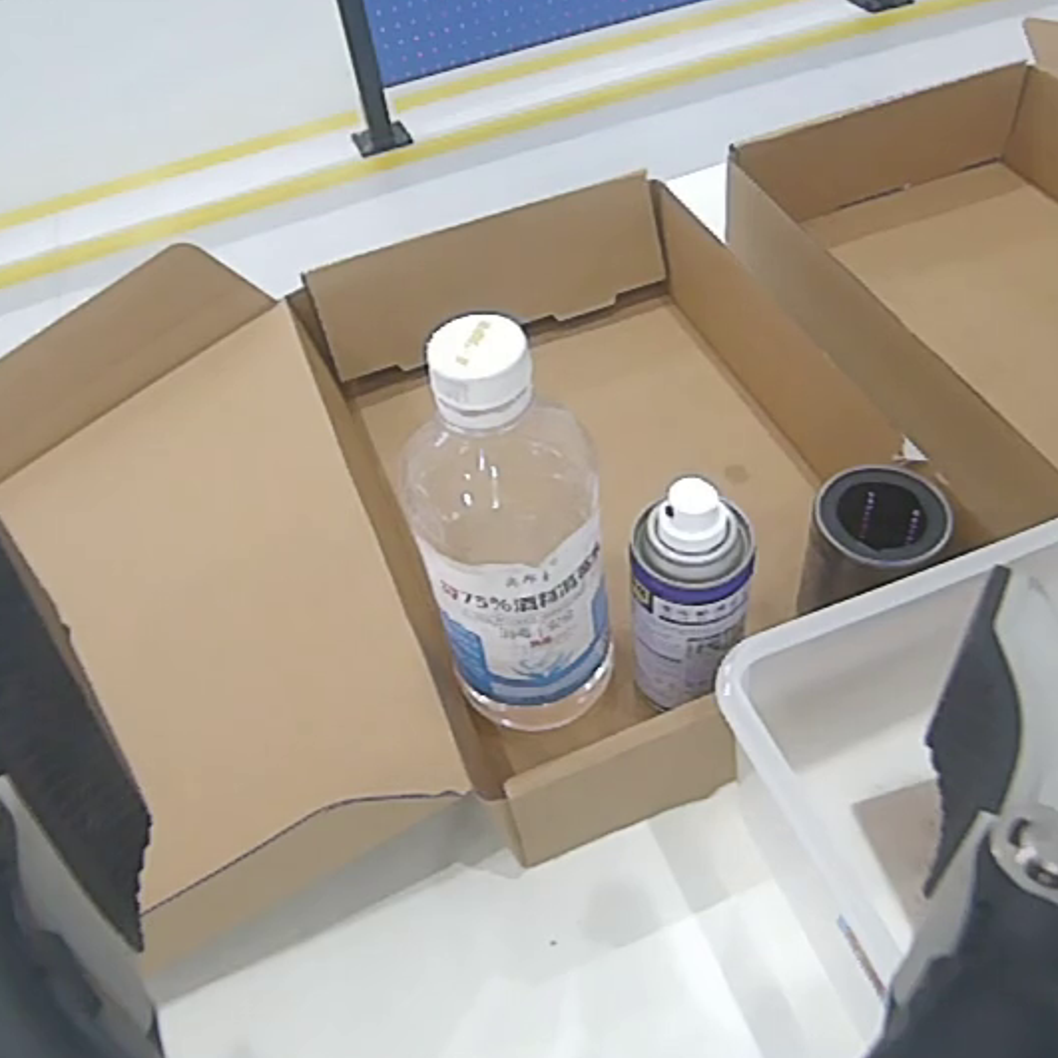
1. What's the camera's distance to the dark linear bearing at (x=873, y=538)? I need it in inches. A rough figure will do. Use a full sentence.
The z-distance from the camera to the dark linear bearing at (x=873, y=538) is 15 in.
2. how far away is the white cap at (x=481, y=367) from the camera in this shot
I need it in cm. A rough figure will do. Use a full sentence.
The camera is separated from the white cap at (x=481, y=367) by 27 cm.
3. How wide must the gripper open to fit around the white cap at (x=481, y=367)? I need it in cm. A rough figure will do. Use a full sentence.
To grasp the white cap at (x=481, y=367), the gripper must open about 3 cm.
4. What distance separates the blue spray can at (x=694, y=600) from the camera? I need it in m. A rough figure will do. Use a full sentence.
In this image, the depth of the blue spray can at (x=694, y=600) is roughly 0.34 m.
